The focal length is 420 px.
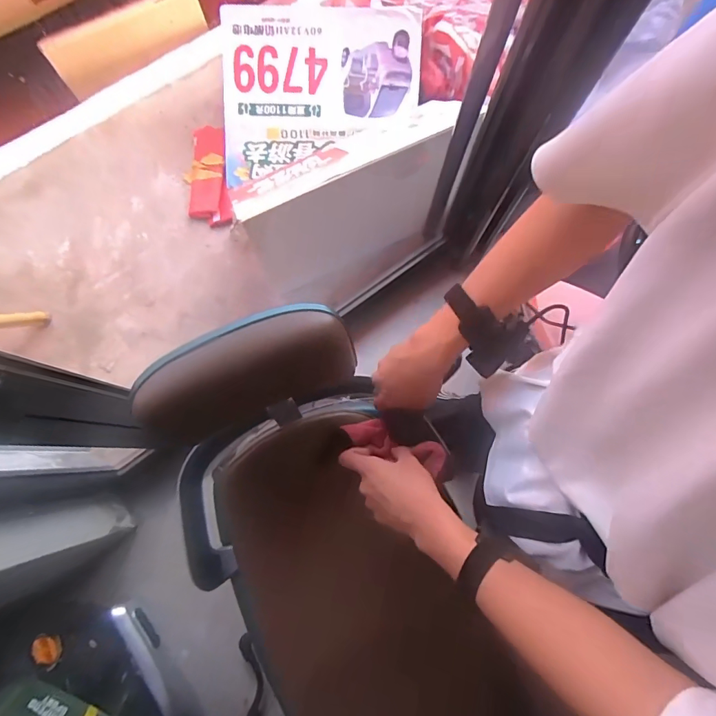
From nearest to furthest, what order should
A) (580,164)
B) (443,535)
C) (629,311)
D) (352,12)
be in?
(629,311) → (580,164) → (443,535) → (352,12)

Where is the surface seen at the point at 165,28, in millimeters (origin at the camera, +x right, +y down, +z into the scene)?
(-899, -1539, 1971)

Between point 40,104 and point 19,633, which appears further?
point 40,104

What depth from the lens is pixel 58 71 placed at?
2.012m

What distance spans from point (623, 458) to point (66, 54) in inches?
105.15

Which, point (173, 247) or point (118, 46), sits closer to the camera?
point (173, 247)

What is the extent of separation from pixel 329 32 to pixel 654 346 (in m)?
1.781

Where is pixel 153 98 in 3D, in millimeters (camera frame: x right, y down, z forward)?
(-847, -1075, 1750)

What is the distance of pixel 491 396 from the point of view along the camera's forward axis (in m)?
0.501

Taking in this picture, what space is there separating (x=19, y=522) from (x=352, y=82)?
1.738 m

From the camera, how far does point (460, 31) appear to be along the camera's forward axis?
5.420ft

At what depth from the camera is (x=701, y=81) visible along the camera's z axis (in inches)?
8.40

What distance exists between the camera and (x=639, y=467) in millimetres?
299

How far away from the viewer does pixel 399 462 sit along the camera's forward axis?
0.518m

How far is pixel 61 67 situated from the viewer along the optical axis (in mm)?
1989

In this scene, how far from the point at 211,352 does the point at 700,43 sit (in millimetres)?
404

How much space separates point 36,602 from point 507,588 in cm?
124.9

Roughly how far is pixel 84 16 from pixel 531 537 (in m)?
2.578

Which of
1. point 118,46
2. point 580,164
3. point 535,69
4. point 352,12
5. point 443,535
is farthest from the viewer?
point 118,46

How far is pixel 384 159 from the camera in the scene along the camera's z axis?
4.172 ft

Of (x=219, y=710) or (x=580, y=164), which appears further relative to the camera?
(x=219, y=710)

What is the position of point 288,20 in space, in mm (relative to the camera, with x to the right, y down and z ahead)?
(-252, -1230, 1537)

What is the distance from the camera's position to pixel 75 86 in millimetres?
2074
